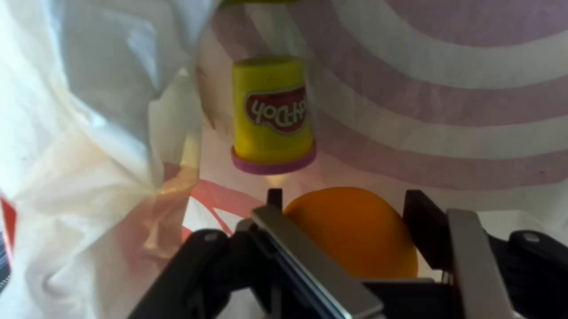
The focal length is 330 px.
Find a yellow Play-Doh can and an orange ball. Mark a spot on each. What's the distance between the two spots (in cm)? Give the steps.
Yellow Play-Doh can: at (275, 146), depth ≈ 17.2 cm
Orange ball: at (348, 219), depth ≈ 14.2 cm
Difference across the image ≈ 4.7 cm
Depth difference = 17.2 − 14.2 = 3.0 cm
Straight-line distance = √(difference across the image² + depth difference²) = √(4.7² + 3.0²) = 5.6 cm
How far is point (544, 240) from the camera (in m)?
0.11
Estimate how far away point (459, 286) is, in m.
0.08
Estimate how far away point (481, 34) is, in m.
0.15
